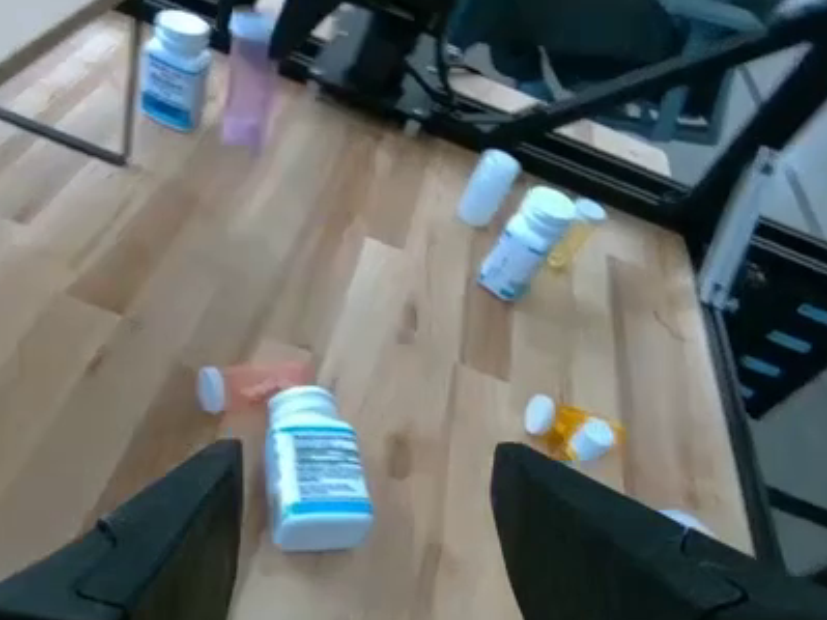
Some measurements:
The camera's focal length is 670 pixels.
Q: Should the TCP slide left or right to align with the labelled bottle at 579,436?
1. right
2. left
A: 1. right
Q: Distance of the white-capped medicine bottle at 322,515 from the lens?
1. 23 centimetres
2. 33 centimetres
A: 2. 33 centimetres
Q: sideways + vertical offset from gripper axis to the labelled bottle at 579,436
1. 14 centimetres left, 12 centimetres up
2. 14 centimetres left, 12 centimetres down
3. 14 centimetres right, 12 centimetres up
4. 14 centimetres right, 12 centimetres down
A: 4. 14 centimetres right, 12 centimetres down
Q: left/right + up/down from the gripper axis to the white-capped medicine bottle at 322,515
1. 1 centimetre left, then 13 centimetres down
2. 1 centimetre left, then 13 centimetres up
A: 1. 1 centimetre left, then 13 centimetres down
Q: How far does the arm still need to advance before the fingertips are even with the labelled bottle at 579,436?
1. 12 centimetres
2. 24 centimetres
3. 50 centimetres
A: 2. 24 centimetres
